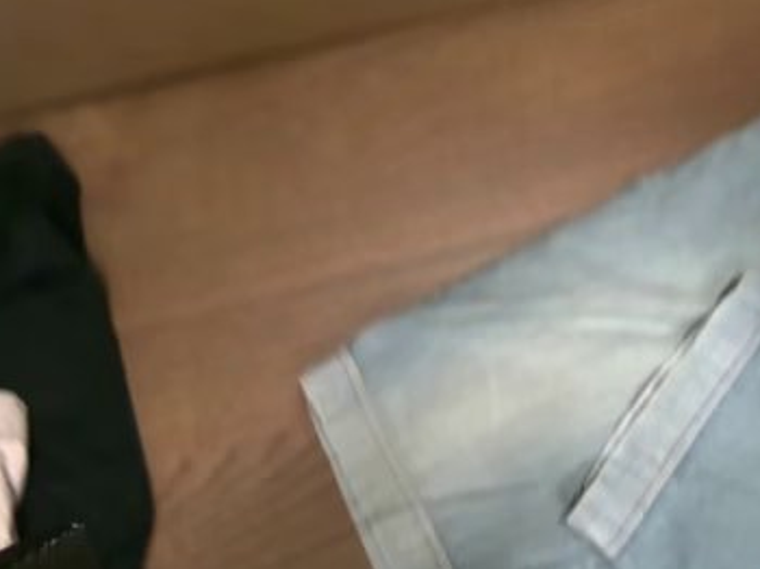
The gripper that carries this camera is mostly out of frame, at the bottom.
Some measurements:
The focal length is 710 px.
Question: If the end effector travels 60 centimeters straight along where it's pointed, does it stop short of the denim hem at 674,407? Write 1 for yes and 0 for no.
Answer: 0

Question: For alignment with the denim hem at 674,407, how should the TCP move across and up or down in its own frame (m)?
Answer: right: 0.148 / down: 0.176

